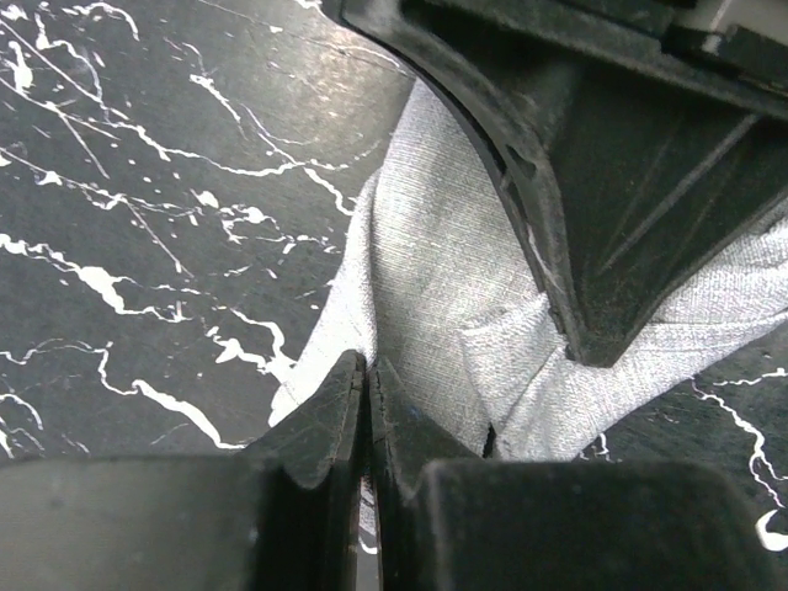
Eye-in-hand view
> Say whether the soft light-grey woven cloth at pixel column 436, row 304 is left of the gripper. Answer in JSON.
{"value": false}
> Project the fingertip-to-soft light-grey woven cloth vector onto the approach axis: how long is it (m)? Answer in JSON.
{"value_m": 0.029}
